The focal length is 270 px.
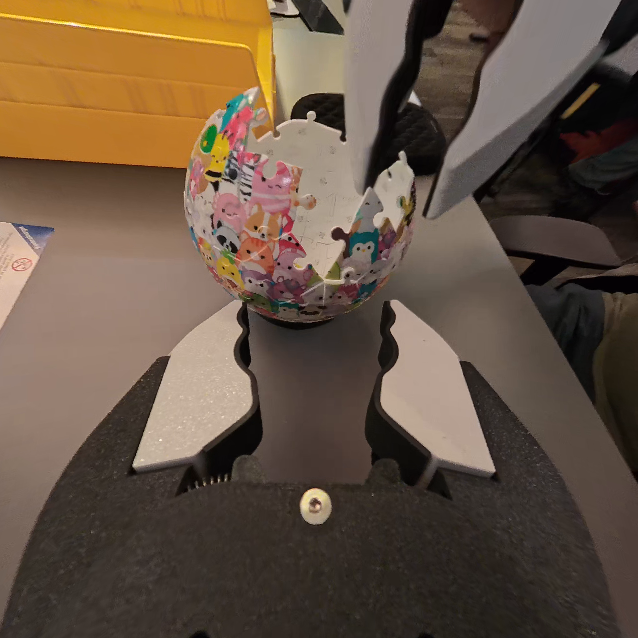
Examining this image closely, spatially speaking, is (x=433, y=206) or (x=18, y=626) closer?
(x=18, y=626)

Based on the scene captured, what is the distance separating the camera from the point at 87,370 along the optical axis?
17.3cm

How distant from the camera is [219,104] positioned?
0.696 ft

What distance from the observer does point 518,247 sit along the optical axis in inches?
16.83

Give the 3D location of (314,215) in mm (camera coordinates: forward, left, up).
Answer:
(109, 2, 42)

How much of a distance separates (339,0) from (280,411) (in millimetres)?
897

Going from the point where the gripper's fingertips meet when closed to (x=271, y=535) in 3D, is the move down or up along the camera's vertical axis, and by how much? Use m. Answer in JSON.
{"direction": "down", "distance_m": 0.045}

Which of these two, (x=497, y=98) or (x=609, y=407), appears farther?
(x=609, y=407)

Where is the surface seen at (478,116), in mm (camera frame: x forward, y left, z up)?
(82, -49, 62)

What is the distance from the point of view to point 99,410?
164mm

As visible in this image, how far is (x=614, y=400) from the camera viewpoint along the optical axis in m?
0.30

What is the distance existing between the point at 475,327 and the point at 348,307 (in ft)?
0.47

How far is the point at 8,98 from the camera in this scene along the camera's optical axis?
7.80 inches

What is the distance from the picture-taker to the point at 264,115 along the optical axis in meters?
0.11

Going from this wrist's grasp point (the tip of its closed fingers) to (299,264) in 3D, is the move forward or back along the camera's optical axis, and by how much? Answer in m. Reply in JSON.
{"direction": "back", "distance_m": 0.032}

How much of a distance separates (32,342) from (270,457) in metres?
0.17

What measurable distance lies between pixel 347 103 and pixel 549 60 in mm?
59

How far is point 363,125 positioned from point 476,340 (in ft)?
0.62

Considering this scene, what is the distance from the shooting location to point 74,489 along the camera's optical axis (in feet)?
0.18

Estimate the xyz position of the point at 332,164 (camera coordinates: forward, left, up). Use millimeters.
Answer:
(144, -7, 83)

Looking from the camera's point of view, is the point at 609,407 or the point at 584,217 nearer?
the point at 609,407

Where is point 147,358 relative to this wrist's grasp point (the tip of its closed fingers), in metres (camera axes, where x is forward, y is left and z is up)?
(0.037, 0.115, -0.035)

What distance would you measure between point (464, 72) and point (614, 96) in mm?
1812

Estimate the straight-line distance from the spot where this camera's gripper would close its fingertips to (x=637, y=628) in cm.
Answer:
25.3

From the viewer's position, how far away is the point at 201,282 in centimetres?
21.2

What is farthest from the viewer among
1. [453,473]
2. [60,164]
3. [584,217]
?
[584,217]

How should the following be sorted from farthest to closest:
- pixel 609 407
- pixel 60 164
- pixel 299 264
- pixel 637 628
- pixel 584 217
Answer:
pixel 584 217
pixel 609 407
pixel 60 164
pixel 637 628
pixel 299 264
